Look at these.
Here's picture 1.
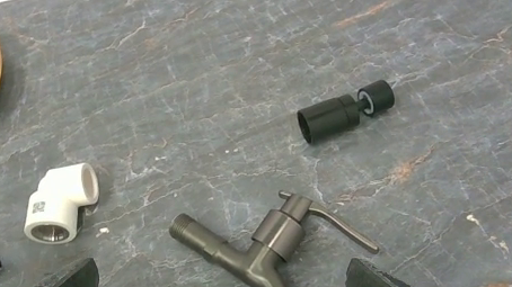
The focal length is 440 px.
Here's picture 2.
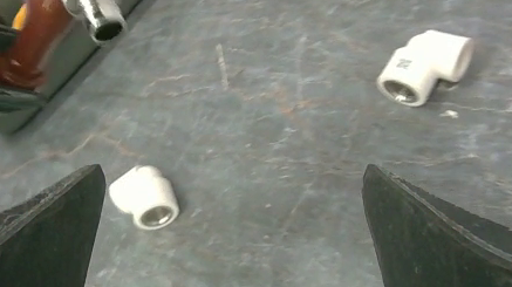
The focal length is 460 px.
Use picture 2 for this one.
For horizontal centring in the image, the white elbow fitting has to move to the left.
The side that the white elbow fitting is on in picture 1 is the left.
